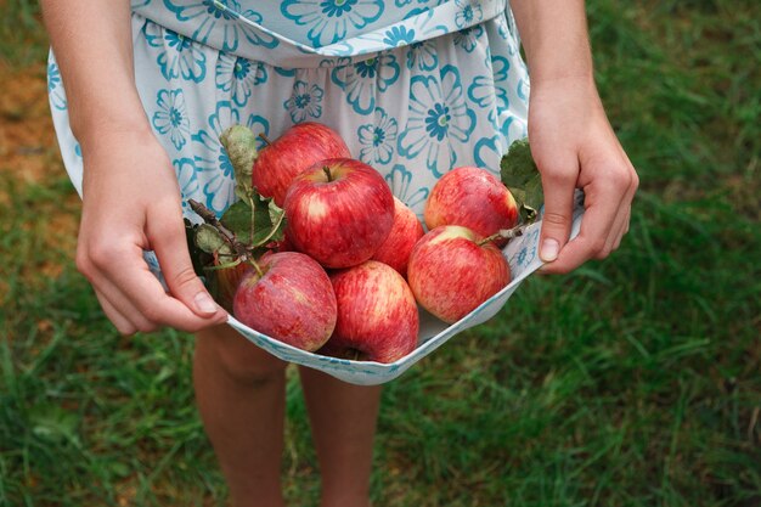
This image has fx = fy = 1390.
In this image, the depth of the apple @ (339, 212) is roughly 889 mm.
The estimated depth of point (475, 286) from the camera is 913 mm.
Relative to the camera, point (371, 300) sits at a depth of 902 mm.
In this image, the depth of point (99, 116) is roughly 861 mm.
